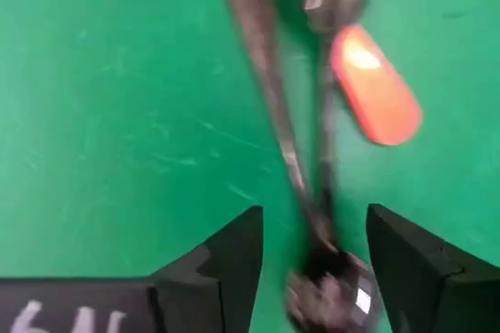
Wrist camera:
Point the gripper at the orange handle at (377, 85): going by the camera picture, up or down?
up
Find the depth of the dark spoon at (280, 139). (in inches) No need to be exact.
5
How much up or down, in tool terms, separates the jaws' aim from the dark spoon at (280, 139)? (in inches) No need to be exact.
1 up
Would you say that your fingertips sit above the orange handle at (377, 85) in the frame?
no
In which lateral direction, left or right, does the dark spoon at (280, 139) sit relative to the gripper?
left
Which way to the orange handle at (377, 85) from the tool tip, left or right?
right
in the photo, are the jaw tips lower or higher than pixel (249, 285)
higher
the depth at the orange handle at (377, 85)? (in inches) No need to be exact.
4
